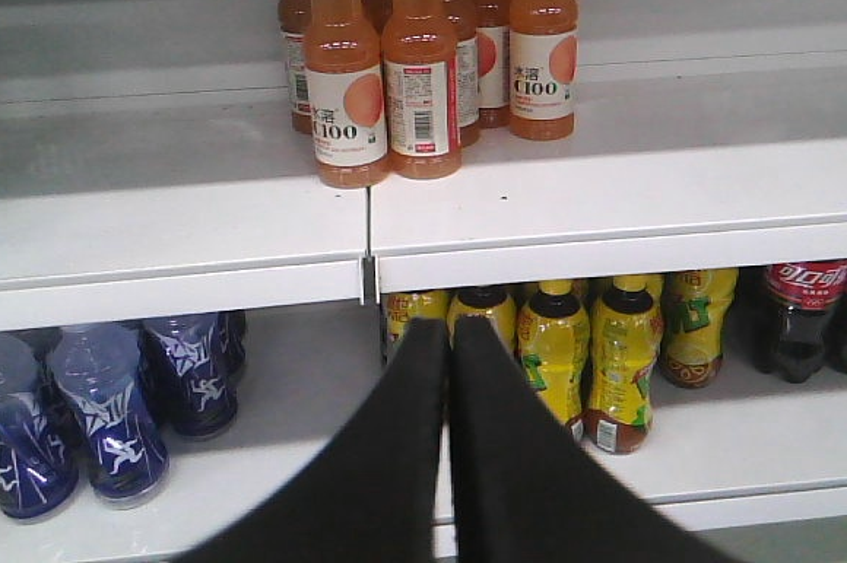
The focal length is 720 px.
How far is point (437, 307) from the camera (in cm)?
70.3
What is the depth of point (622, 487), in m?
0.07
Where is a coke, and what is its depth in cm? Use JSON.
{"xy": [803, 289], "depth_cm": 75.2}
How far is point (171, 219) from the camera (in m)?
0.58
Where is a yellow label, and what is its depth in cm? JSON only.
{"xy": [624, 340], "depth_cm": 66.5}
